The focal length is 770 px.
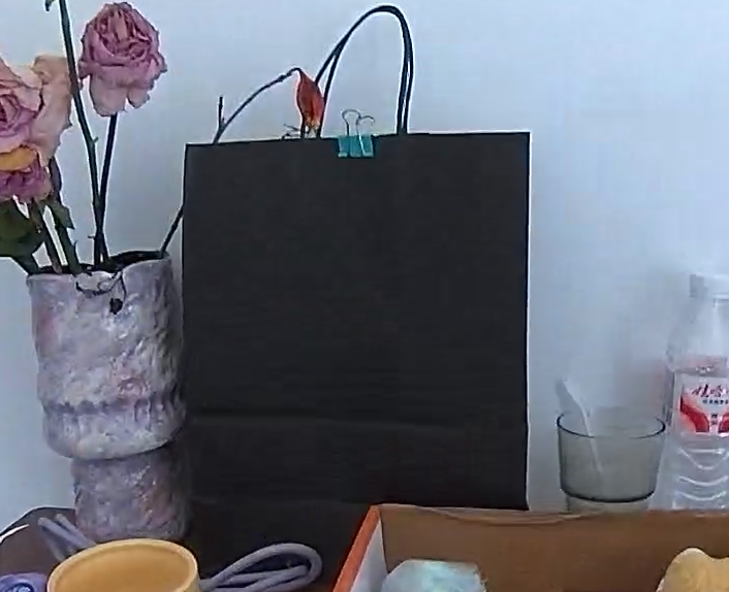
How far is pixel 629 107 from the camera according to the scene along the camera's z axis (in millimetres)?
583

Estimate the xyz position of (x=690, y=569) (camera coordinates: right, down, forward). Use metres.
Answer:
(0.208, 0.174, 0.442)

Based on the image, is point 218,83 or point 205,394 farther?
point 218,83

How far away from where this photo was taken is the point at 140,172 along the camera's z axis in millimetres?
670

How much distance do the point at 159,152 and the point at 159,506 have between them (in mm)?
304

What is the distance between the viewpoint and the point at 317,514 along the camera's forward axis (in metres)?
0.560

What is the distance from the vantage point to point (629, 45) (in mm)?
577

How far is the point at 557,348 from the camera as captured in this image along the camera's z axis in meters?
0.622

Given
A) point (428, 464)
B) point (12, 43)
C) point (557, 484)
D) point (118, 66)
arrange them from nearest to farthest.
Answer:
1. point (118, 66)
2. point (428, 464)
3. point (557, 484)
4. point (12, 43)

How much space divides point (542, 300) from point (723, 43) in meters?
0.265

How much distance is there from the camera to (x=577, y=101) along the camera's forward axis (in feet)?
1.940

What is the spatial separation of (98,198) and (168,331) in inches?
5.02

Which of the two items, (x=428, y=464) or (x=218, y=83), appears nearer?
(x=428, y=464)

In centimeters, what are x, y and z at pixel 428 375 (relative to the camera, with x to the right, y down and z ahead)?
(4.4, 5.5, 52.9)

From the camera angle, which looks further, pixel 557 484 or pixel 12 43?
pixel 12 43

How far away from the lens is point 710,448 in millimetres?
550

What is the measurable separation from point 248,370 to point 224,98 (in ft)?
0.793

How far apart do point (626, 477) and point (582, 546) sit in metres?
0.083

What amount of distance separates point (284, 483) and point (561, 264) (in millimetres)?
278

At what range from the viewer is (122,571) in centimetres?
46.6

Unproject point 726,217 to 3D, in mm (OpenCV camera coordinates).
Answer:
(289, -72, 578)

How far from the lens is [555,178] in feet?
1.978

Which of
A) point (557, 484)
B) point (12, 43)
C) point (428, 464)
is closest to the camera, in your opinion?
point (428, 464)
